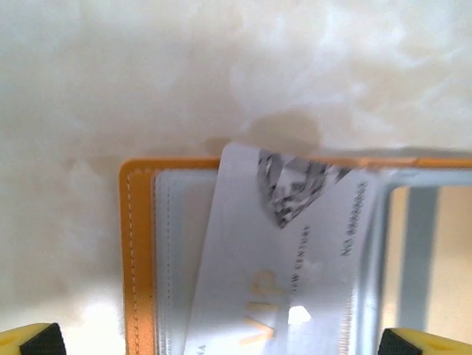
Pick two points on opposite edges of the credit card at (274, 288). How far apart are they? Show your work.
Actual span ≈ 5.2 cm
Opposite edges: (199, 273), (346, 303)
Span in pixels = √((346 - 199)² + (303 - 273)²) = 150 px
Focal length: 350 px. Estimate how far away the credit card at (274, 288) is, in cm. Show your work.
Distance = focal length × actual span / span in pixels = 350 × 5.2 / 150 = 12.1 cm
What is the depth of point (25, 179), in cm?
10.5
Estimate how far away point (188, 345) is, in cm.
11.9
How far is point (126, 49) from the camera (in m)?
0.104
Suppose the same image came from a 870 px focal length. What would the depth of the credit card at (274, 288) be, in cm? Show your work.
Distance = focal length × actual span / span in pixels = 870 × 5.2 / 150 = 30.2 cm
